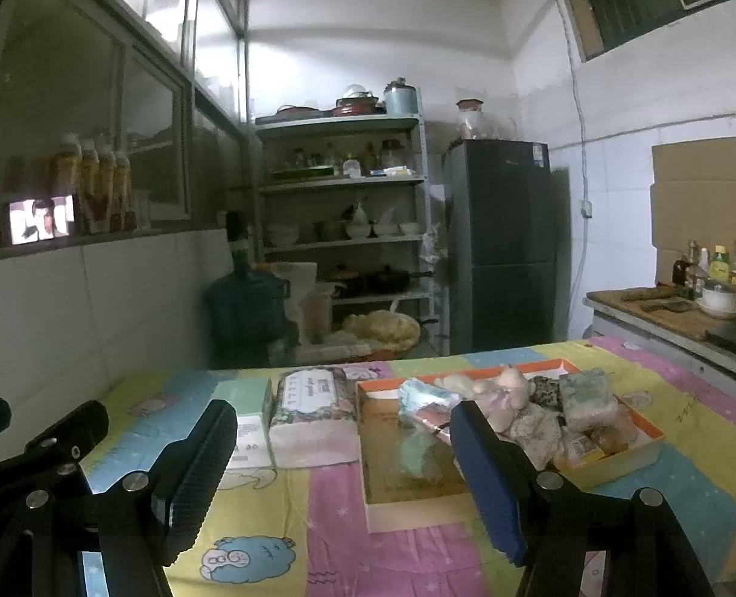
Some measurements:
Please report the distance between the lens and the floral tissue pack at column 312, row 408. 35.4 cm.
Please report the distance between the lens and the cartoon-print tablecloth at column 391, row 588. 19.7 cm.
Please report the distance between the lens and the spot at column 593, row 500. 7.1 cm.
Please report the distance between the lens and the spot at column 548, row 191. 197.9 cm.
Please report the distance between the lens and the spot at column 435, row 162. 243.7 cm.
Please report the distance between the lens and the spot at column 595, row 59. 148.7 cm.
